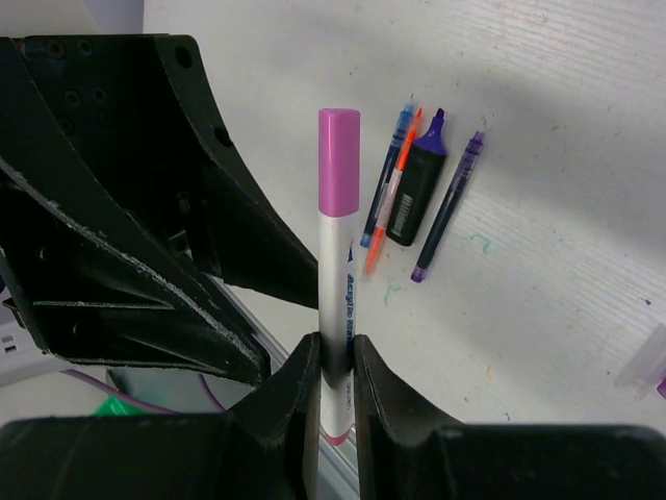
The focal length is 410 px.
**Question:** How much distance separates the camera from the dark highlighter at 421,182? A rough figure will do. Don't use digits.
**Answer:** twenty-eight centimetres

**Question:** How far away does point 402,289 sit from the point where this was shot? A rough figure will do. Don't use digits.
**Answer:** thirty-three centimetres

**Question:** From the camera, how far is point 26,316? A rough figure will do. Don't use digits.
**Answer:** thirteen centimetres

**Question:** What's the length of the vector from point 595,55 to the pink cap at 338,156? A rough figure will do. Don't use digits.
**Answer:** eighteen centimetres

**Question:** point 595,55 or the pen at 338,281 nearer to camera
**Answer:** the pen at 338,281

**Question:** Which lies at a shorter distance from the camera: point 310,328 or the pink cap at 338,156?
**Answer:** the pink cap at 338,156

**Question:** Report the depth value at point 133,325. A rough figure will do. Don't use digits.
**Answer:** fourteen centimetres

